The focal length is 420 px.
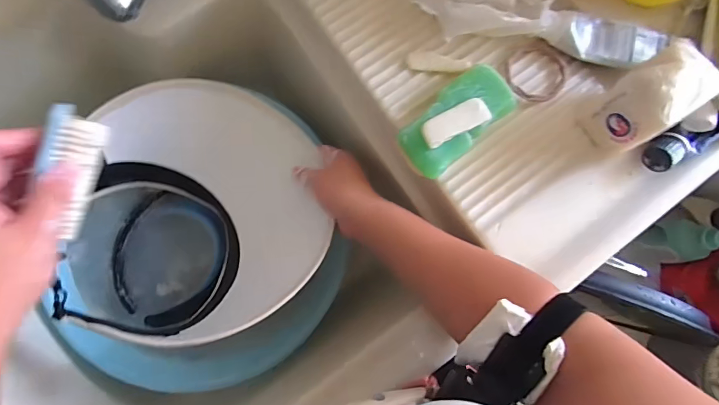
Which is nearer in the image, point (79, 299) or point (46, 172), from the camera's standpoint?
point (46, 172)

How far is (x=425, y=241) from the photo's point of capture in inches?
14.18

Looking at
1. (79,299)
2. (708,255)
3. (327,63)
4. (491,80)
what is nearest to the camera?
(491,80)

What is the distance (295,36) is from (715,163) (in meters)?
0.418

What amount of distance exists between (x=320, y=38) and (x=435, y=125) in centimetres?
14.1

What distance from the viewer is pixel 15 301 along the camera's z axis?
0.775ft

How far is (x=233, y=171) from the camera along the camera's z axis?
0.471 meters

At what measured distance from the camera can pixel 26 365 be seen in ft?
1.407

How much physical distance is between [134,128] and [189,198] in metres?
0.102

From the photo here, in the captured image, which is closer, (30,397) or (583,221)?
(583,221)

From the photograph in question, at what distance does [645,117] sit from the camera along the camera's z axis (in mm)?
337

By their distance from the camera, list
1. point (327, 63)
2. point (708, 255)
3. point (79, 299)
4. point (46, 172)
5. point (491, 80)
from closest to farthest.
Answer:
point (46, 172) < point (491, 80) < point (327, 63) < point (79, 299) < point (708, 255)

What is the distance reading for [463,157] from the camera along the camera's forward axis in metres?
0.376

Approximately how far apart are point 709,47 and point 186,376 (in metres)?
0.616

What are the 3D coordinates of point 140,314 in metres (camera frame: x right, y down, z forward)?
(-0.252, 0.129, 0.489)

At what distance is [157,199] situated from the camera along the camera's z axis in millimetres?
505

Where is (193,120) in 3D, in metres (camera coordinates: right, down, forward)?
(-0.176, -0.087, 0.453)

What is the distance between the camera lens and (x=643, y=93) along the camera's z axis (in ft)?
1.098

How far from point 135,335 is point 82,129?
18.8 cm

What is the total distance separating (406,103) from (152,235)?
1.097 ft

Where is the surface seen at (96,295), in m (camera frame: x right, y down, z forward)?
(-0.299, 0.106, 0.484)

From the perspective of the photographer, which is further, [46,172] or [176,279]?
[176,279]

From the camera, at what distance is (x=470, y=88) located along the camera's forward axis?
374 mm
